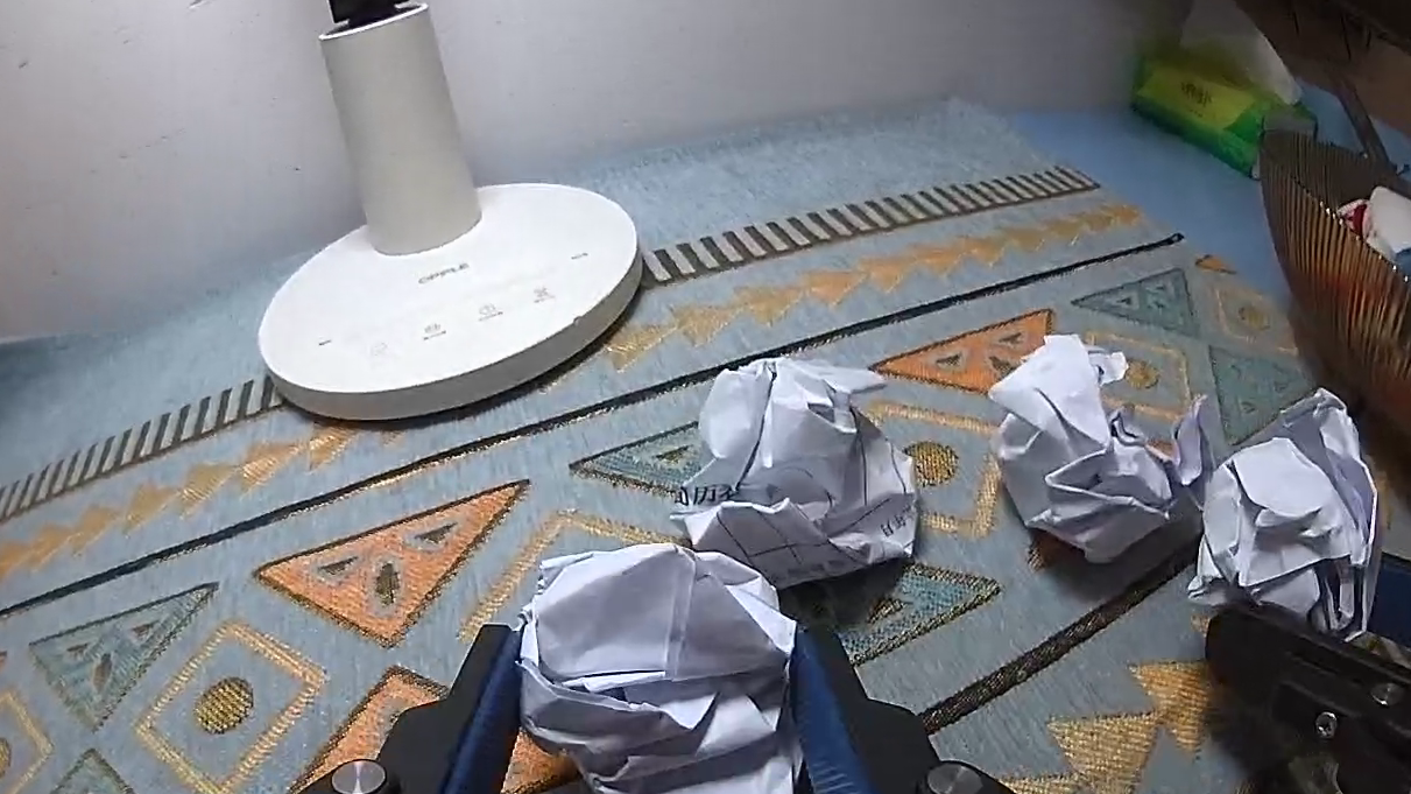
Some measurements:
<question>Imagine someone sliding the printed paper ball at (804, 484) over to the loose paper ball at (1079, 449). Right or left, in the image?</question>
<answer>right</answer>
<question>Hey, can you tell me if the printed paper ball at (804, 484) is narrower than 10 centimetres?</question>
<answer>Yes</answer>
